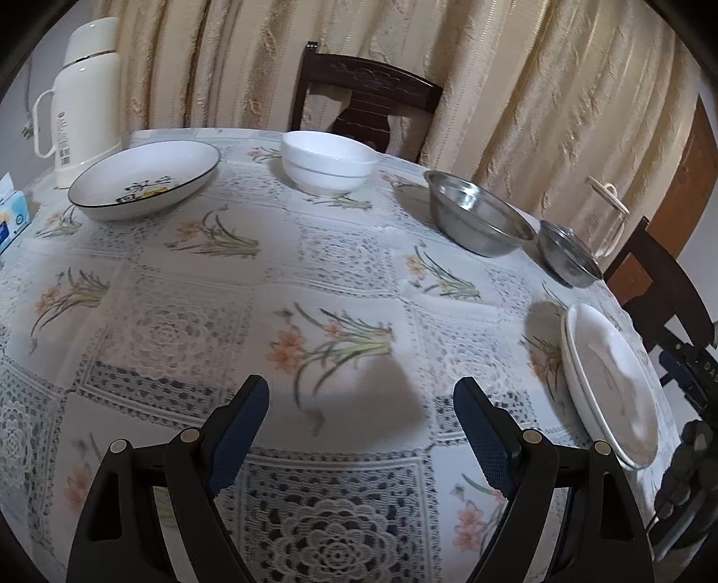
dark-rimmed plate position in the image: (144,177)
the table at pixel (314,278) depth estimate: 8 inches
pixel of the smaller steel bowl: (568,256)
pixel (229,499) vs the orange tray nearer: can't see any orange tray
